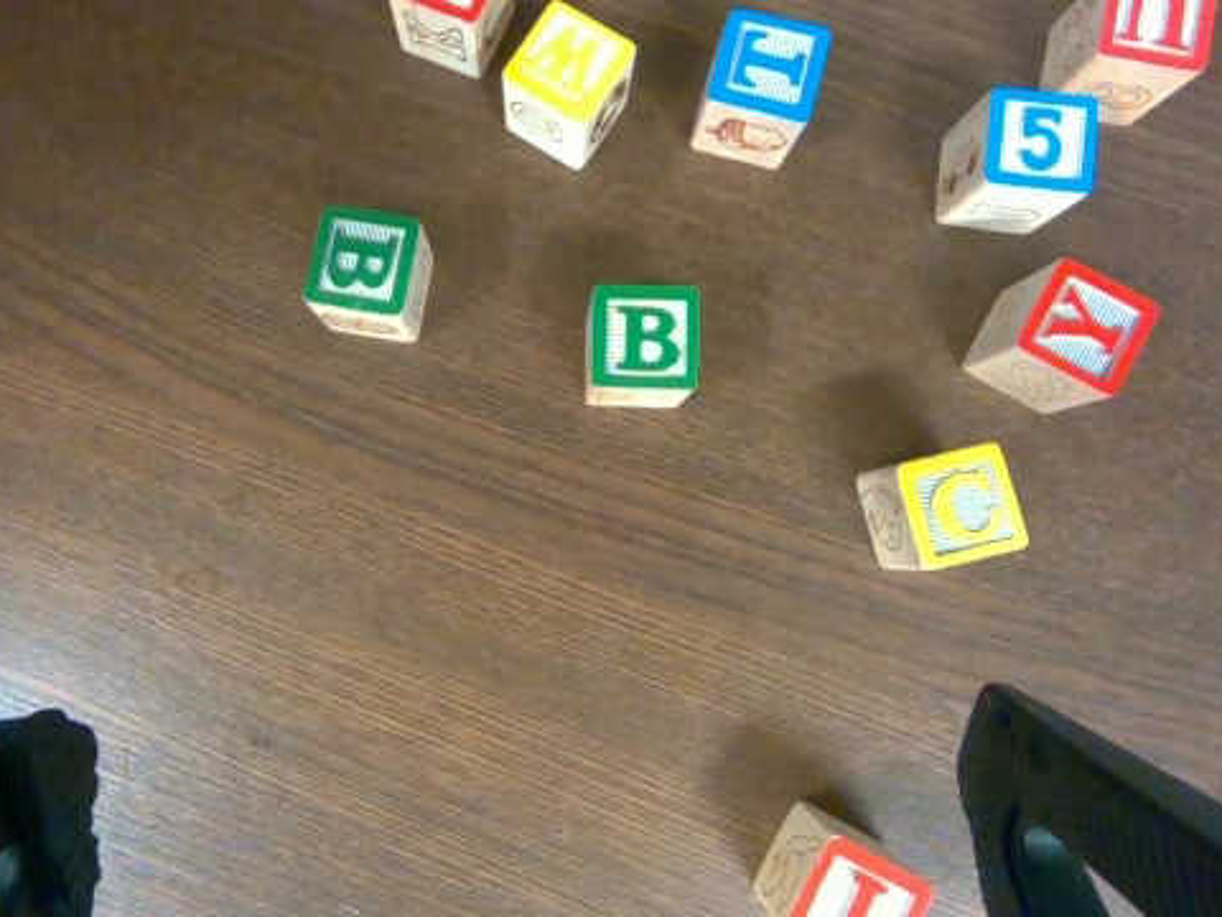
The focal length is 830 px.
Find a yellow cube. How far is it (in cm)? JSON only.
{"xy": [940, 500], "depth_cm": 22.4}
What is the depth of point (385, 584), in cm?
25.9
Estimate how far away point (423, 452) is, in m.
0.264
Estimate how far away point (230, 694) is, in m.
0.258
